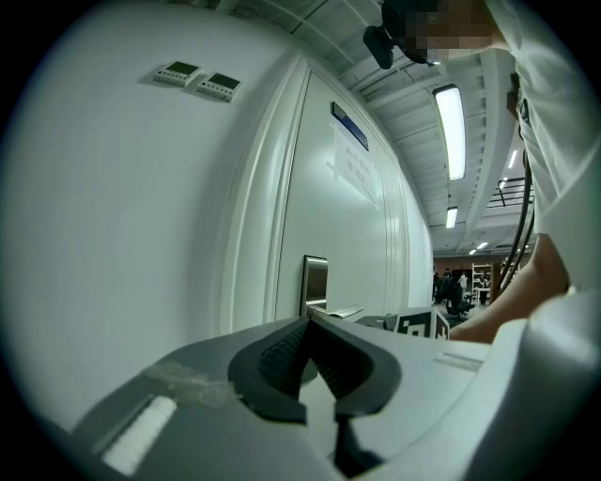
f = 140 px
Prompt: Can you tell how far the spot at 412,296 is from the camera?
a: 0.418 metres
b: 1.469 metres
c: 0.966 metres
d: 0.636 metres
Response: c

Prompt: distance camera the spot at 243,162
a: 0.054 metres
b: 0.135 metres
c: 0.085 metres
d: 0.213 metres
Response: d

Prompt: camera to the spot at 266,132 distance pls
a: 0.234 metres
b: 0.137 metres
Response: a

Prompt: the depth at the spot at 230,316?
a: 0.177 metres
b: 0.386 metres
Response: a

